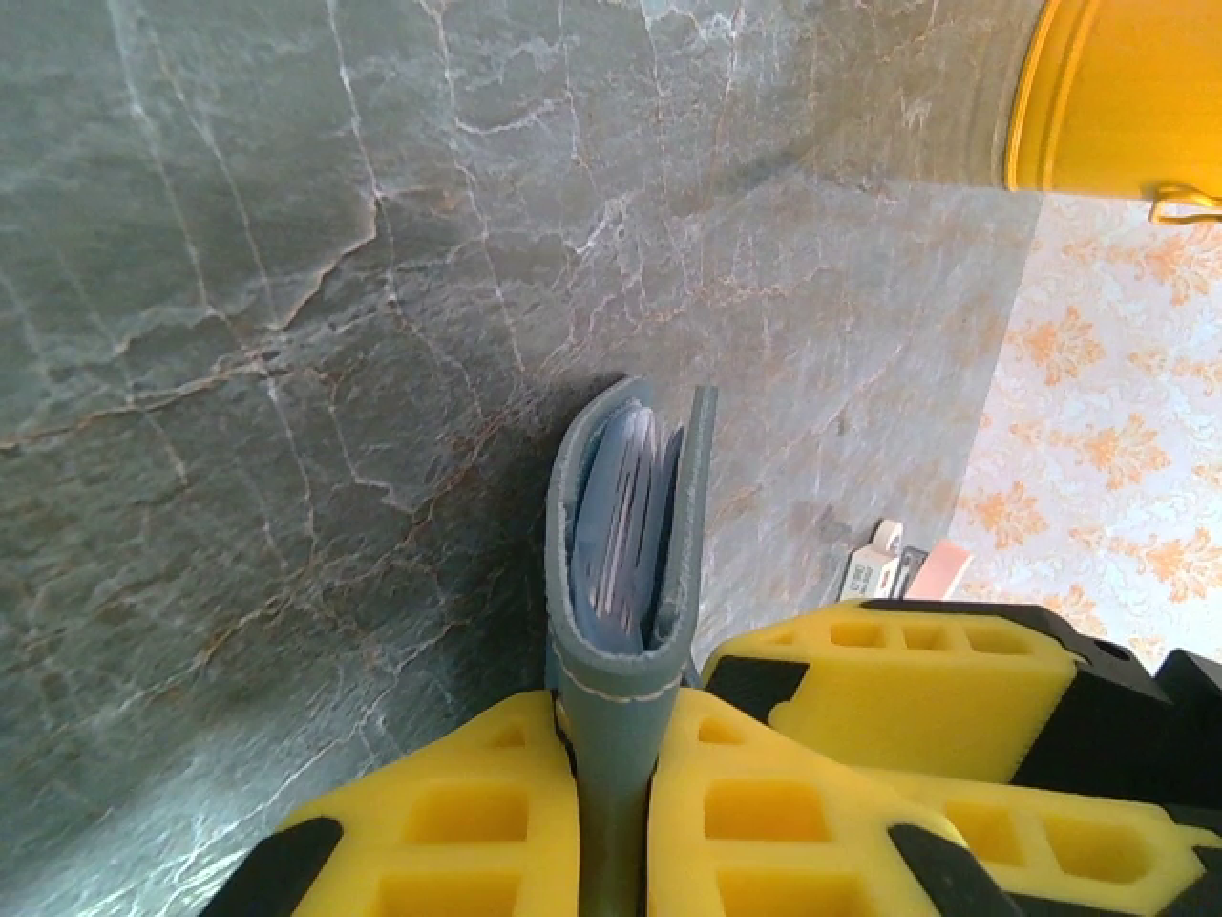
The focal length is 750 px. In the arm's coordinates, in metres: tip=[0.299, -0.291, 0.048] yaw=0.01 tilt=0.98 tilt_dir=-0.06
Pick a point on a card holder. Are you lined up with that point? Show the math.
Card holder: pixel (621, 516)
Spot straight below the gripper: (414, 632)
Offset right in the picture: about 0.016 m
Offset up in the picture: about 0.021 m
Picture right, in the arm's axes = (cos(yaw), sin(yaw)) = (cos(0.01), sin(0.01)) = (1.000, 0.010)
Picture up, in the arm's axes = (-sin(yaw), cos(yaw)) = (-0.010, 1.000)
Move = offset right * picture right + offset up * picture up = 0.016 * (1.000, 0.010) + 0.021 * (-0.010, 1.000) = (0.016, 0.021) m
New position = tip + move = (0.299, -0.291) + (0.016, 0.021) = (0.315, -0.270) m
Distance to move = sqrt(0.016^2 + 0.021^2) = 0.026 m
Lined up (within 0.02 m)? 0.026 >= 0.02, so no
